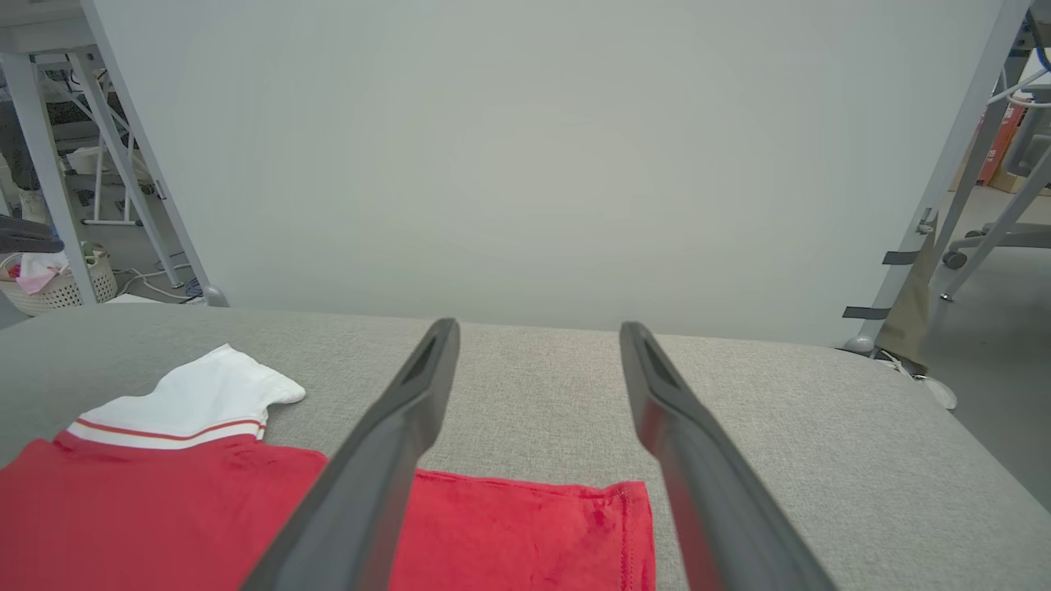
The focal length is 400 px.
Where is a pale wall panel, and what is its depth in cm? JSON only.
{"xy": [534, 163], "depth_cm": 57.0}
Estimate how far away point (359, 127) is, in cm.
58.5
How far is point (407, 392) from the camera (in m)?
0.082
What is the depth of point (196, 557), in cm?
22.5
